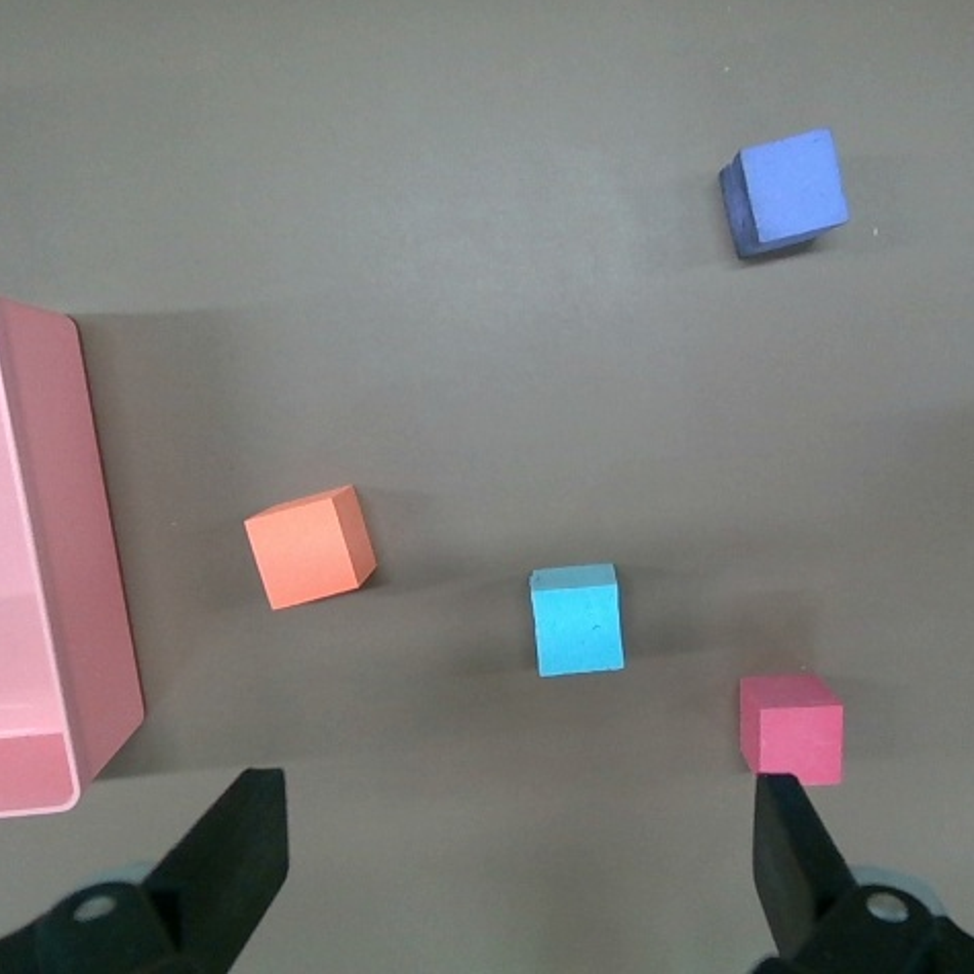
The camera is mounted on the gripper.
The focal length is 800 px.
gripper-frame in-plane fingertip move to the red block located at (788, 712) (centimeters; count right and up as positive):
(16, -12)
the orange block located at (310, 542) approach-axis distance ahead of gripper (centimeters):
35
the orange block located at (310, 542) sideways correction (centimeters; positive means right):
-16
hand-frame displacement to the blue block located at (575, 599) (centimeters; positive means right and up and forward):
(1, -4, 36)
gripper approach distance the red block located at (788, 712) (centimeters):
37
